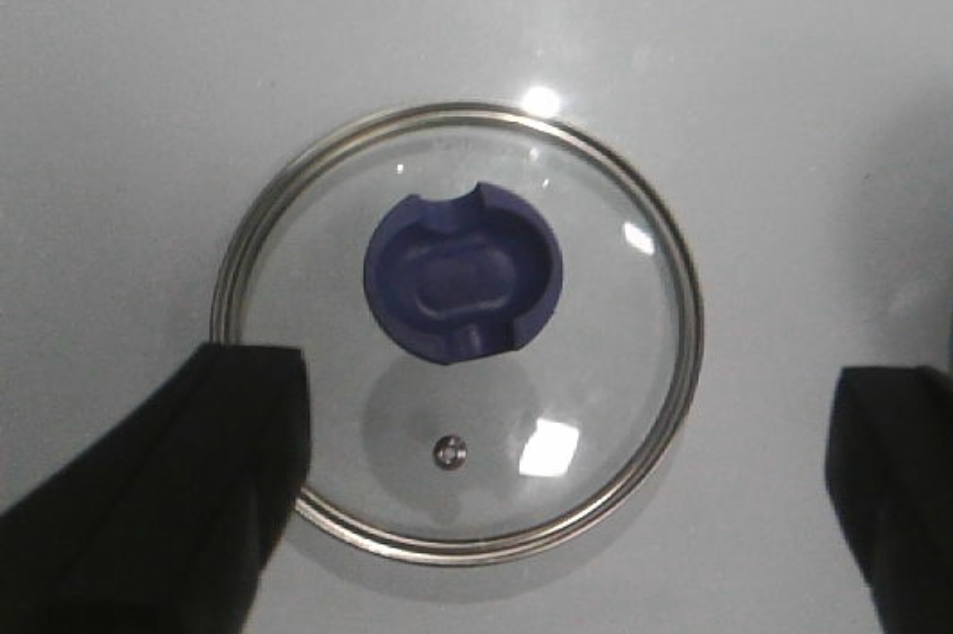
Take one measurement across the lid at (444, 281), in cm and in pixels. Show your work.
True size ≈ 17.2 cm
Endpoints: (364, 119), (571, 536)
Size in the image = sqrt((571 - 364)^2 + (536 - 119)^2) = 466 px
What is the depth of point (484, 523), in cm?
29.9
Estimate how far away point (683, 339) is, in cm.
32.6
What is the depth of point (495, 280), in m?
0.279
